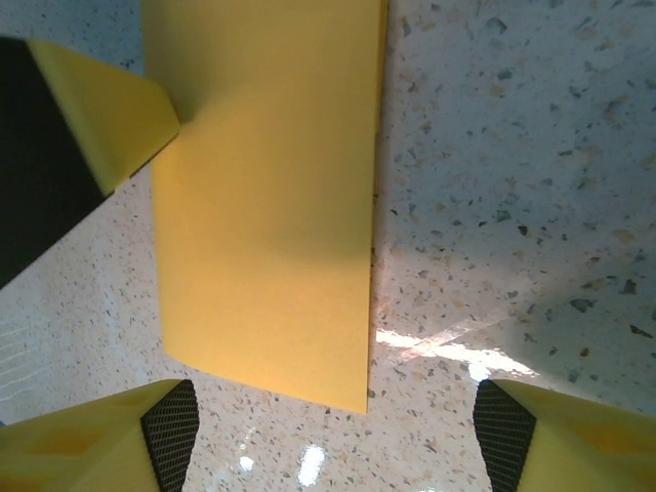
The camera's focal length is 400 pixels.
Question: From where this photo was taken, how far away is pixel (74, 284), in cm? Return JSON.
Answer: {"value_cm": 25.6}

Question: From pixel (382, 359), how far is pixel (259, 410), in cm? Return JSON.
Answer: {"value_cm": 7.3}

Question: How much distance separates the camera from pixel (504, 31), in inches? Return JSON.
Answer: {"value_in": 3.4}

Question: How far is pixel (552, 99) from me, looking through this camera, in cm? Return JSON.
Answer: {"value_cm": 8.5}

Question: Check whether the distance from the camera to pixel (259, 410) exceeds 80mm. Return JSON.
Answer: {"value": true}

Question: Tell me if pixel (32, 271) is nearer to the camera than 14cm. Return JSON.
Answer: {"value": false}

